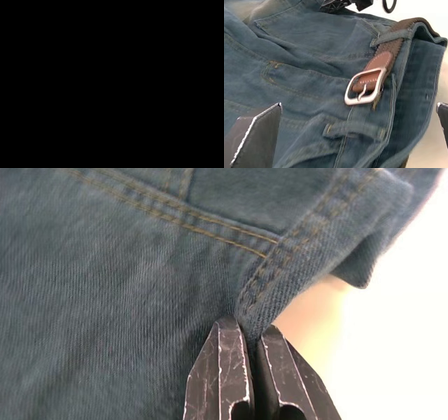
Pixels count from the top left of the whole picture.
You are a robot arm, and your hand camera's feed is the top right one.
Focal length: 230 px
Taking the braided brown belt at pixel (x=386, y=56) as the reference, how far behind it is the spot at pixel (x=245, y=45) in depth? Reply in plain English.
76 millimetres, approximately.
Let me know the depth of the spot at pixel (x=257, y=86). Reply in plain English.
About 266 millimetres from the camera.
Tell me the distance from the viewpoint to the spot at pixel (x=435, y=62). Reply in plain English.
That's 247 millimetres.
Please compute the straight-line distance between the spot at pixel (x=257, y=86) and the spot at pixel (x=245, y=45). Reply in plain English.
approx 87 millimetres
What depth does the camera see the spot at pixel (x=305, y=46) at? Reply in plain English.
Around 325 millimetres.
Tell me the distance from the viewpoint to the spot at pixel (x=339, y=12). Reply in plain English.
Roughly 414 millimetres.
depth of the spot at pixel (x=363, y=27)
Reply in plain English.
It's about 337 millimetres away.
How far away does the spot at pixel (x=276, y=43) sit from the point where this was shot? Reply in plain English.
It's 334 millimetres away.
